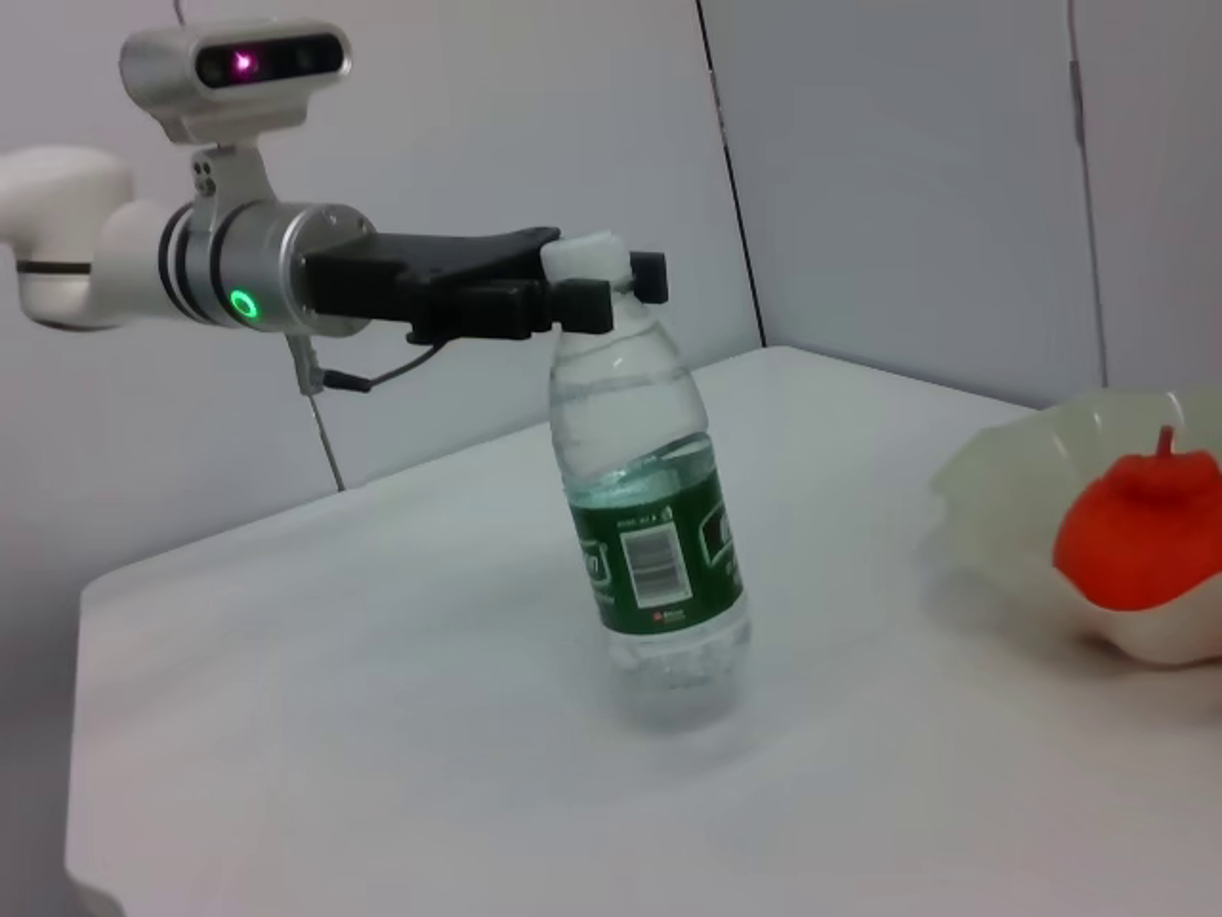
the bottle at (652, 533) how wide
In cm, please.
About 6.0 centimetres, judging by the image.

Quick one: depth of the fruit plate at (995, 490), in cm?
Estimated at 56.1 centimetres.

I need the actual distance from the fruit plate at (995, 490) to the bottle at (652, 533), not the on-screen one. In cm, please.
About 20.4 centimetres apart.

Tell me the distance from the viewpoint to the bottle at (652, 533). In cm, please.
Close to 44.7 centimetres.

